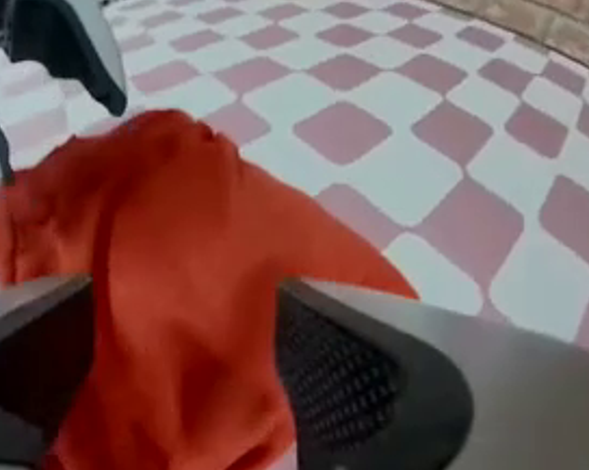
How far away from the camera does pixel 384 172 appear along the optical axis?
0.933 ft

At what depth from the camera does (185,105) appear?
316mm

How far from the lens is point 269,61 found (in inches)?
14.83

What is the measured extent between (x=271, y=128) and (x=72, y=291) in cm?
25.6

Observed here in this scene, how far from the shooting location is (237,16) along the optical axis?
46.3 cm

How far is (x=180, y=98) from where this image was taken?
1.060 feet

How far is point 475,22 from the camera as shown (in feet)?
1.601

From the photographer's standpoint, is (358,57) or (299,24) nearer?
(358,57)

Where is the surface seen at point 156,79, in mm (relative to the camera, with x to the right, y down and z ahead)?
(-164, -186, 343)

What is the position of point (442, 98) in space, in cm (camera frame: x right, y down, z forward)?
(17.3, -13.9, 35.1)

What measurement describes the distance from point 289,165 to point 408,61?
0.250 metres

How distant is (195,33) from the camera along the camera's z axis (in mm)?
419

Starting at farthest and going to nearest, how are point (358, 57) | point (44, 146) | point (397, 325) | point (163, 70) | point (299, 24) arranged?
point (299, 24) > point (358, 57) > point (163, 70) > point (44, 146) > point (397, 325)

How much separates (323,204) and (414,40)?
34.4cm

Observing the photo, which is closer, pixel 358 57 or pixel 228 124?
pixel 228 124

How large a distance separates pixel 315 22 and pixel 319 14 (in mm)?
41

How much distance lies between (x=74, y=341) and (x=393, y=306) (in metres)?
0.086

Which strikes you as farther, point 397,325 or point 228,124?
point 228,124

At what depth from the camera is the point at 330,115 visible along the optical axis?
0.321 m

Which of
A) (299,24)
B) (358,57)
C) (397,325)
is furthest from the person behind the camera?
(299,24)

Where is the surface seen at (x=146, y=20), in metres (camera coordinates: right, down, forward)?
(-0.252, -0.375, 0.453)

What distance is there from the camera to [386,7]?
504mm

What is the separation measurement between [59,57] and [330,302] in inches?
8.29
